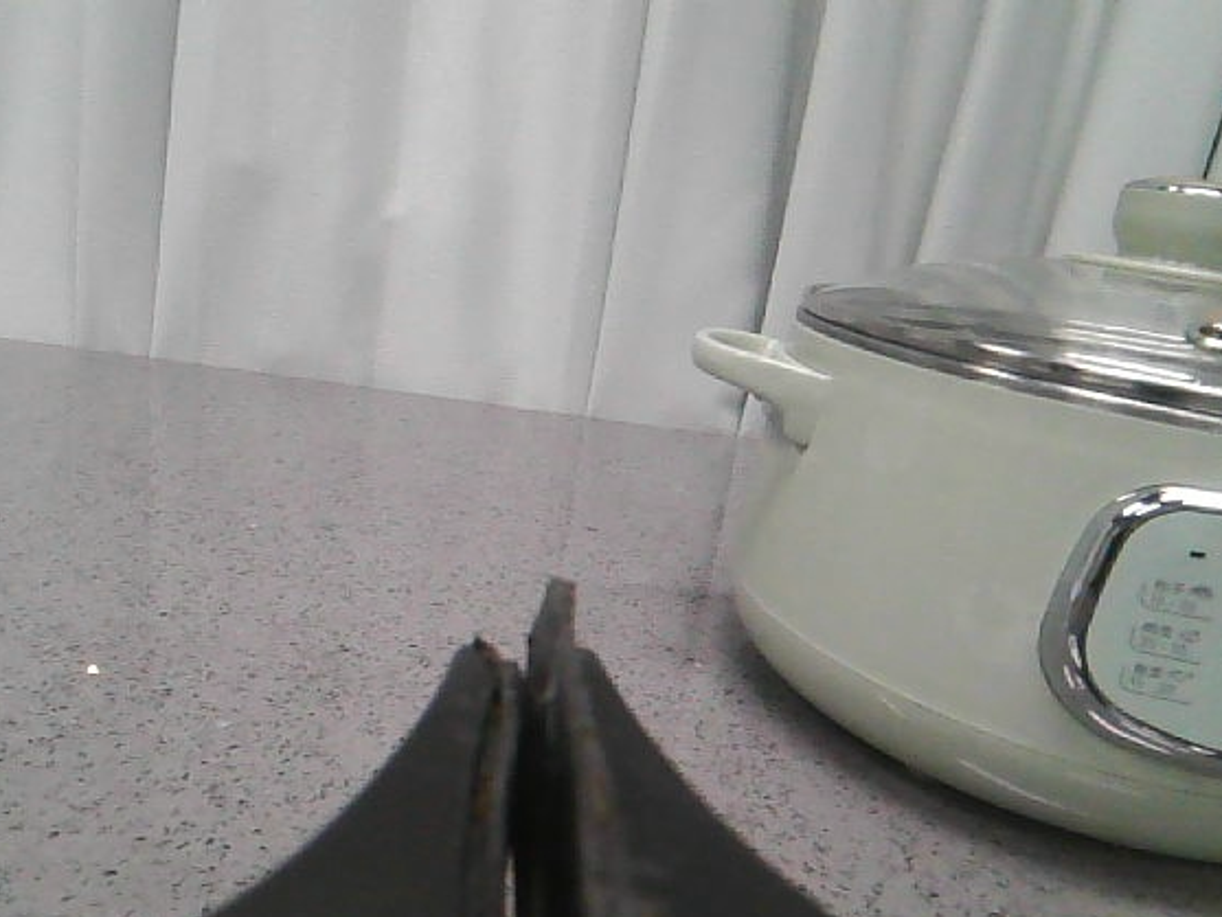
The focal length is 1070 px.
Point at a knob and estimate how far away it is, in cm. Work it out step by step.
Position in the image: (1177, 218)
Opposite edges: (1172, 260), (1186, 180)
Size in the image = √((1186 − 1172)² + (260 − 180)²) = 81 px
True size ≈ 2.5 cm
Distance from the camera = focal length × true size / size in the image = 1070 × 2.5 / 81 = 33.0 cm
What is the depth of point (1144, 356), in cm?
29.0
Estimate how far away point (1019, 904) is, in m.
0.288
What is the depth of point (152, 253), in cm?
75.8
